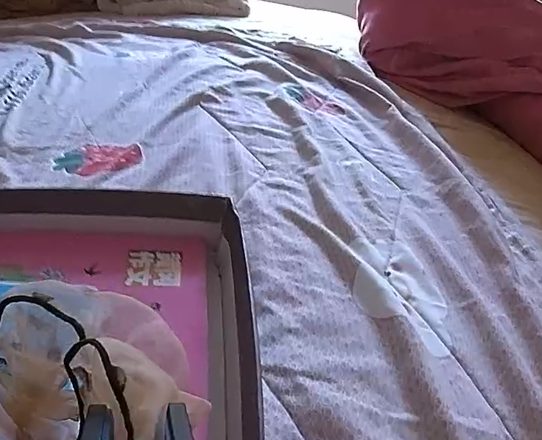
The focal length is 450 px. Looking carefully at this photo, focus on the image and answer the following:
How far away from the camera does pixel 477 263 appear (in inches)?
12.16

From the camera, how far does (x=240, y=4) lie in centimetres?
109.4

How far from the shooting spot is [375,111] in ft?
1.727

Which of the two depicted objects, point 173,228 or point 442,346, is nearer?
point 442,346

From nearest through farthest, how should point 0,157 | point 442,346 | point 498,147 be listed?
point 442,346
point 0,157
point 498,147

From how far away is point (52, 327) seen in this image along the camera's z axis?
126mm

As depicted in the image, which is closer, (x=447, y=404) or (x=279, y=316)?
(x=447, y=404)

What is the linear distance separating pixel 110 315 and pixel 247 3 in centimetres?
115.7

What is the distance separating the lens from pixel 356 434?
17.6 cm

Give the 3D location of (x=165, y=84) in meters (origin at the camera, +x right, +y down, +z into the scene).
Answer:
(-0.114, -0.161, 0.503)

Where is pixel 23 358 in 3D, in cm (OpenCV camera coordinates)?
(-7.7, 4.3, 12.3)

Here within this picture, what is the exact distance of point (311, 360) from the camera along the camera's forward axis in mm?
210

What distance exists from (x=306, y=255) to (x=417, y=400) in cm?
11.6

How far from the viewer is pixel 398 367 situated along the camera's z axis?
0.214 metres

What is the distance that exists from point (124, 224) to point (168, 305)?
70 mm

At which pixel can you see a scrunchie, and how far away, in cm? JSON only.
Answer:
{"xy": [69, 376], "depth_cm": 11.1}

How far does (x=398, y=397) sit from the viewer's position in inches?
7.82

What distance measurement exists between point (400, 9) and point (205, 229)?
627mm
